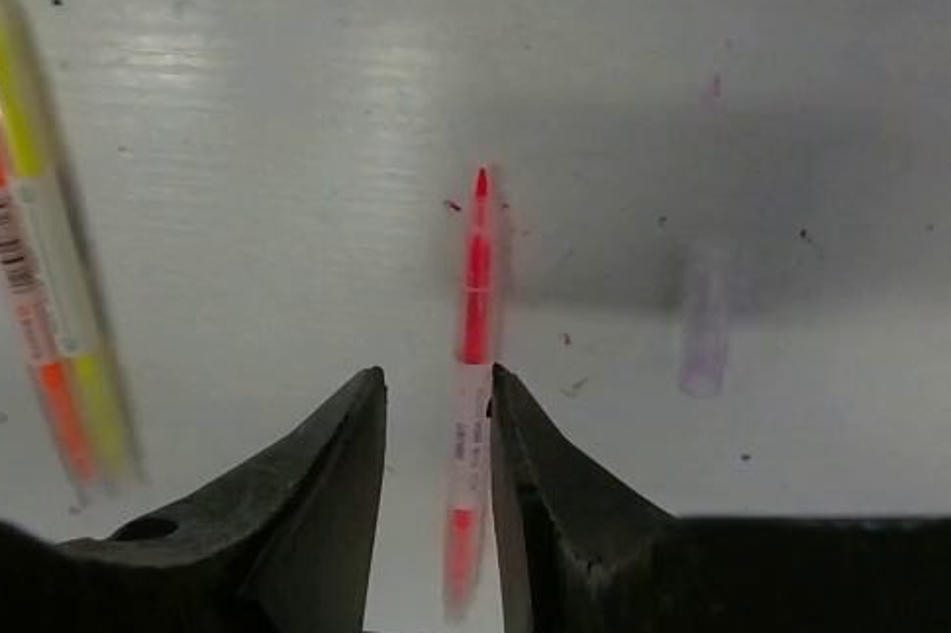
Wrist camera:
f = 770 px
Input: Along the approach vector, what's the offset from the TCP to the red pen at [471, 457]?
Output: 1.7cm
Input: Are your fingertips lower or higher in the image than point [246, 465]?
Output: higher
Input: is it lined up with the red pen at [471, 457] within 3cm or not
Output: no
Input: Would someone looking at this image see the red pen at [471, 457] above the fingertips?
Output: no
